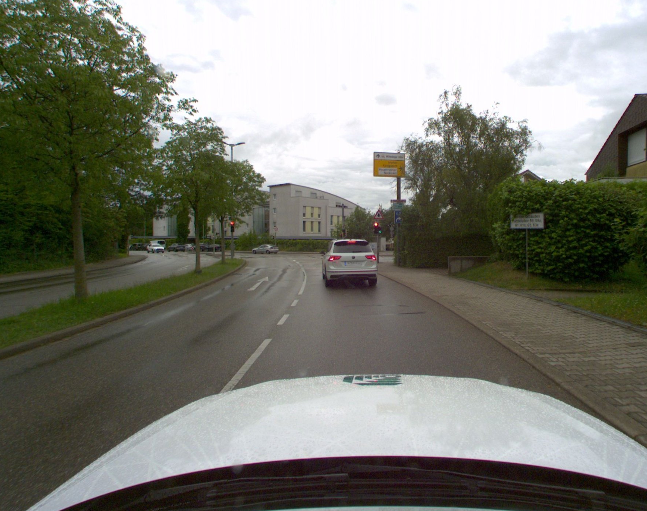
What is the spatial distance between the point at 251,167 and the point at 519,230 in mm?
16965

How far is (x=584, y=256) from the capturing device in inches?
355

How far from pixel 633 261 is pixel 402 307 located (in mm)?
4903

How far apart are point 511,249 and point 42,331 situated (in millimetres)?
11315

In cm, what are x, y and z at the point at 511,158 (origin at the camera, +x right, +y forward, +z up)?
(908, 1595, 461)

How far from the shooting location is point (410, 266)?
19747mm

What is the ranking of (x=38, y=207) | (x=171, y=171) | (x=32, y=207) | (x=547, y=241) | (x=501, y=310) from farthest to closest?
1. (x=38, y=207)
2. (x=32, y=207)
3. (x=171, y=171)
4. (x=547, y=241)
5. (x=501, y=310)

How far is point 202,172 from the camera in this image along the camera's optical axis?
563 inches

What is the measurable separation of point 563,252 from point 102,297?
11.5 m

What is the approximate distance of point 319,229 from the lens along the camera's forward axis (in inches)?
2823

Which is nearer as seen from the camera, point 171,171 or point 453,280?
point 453,280

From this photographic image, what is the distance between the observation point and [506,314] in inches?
262

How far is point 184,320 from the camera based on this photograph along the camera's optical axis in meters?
7.76

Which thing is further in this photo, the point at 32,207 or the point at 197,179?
the point at 32,207

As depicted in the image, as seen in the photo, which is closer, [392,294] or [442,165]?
[392,294]

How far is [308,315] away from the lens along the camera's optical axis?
7668mm

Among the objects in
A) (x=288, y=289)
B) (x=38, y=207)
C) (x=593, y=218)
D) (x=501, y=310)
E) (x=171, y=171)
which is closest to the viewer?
(x=501, y=310)

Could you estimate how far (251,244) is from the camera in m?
66.4

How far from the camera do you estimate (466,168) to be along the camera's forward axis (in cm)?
1765

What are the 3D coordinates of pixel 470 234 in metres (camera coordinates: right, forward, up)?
(7.96, 18.22, 1.08)

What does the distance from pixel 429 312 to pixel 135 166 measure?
8243mm

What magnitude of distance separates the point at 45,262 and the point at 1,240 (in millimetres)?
4829

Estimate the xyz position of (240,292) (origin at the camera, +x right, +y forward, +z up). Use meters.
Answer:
(-2.48, 11.56, -1.13)
